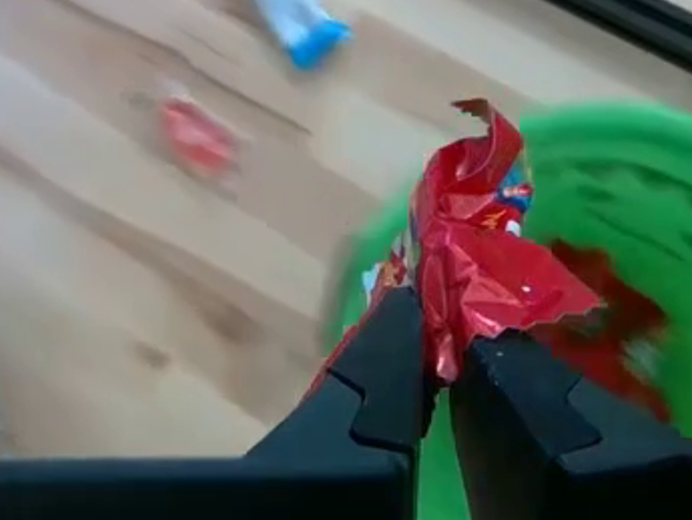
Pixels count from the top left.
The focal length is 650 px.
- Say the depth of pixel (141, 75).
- 38.2 centimetres
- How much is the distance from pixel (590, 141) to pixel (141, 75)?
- 27.3 centimetres
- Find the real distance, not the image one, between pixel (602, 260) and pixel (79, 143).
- 29.5 centimetres
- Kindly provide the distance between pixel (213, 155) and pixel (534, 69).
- 18.1 centimetres
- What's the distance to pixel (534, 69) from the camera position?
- 33.5 centimetres
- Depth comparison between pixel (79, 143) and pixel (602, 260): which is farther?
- pixel (79, 143)
